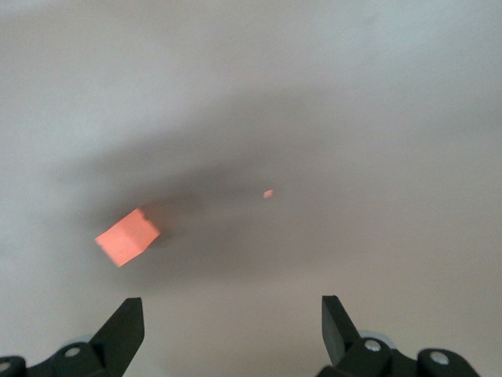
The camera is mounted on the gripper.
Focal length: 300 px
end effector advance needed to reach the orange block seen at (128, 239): 307 mm
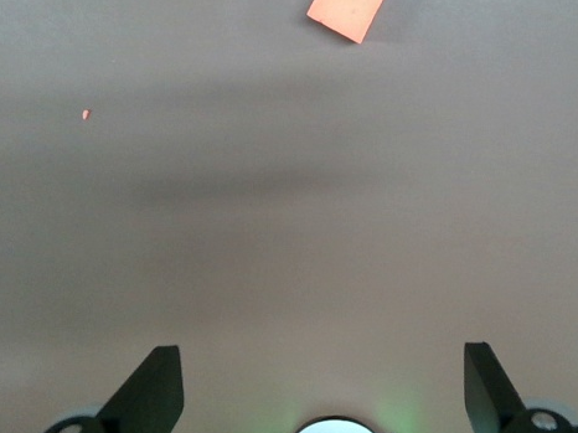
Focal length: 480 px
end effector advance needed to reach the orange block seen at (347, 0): 342 mm
